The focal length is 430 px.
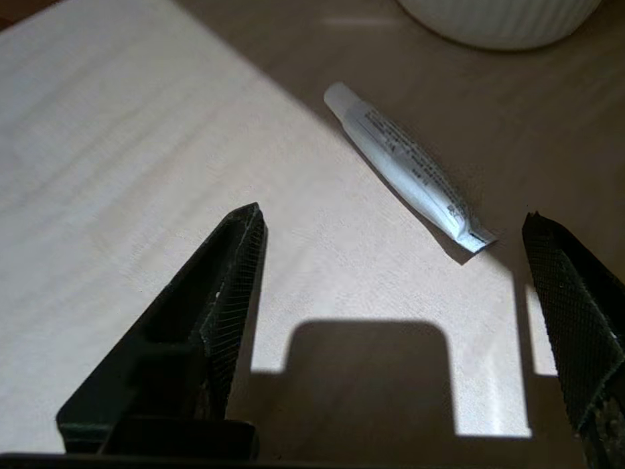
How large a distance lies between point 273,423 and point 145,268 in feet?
0.193

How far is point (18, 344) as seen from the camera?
0.128m

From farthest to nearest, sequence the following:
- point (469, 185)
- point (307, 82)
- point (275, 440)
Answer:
point (307, 82) → point (469, 185) → point (275, 440)

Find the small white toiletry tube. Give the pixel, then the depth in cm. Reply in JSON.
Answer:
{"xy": [408, 166], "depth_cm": 13.3}

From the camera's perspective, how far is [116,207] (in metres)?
0.144

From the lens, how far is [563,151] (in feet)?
0.460

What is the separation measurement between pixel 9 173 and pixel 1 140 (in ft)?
0.050

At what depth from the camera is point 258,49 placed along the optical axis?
169mm

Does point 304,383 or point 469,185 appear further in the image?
point 469,185

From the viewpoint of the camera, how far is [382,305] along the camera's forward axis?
12.3 centimetres

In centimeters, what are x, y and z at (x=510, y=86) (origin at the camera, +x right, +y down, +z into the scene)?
(7.4, -5.6, 15.4)

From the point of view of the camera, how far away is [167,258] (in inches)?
5.29

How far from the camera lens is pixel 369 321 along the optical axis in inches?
4.77

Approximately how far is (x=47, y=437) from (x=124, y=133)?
0.313ft

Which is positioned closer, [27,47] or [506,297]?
[506,297]

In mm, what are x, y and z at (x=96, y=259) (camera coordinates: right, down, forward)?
(-64, 8, 136)

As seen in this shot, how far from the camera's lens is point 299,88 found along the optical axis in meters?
0.159

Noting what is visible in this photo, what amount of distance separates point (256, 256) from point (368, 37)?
107mm
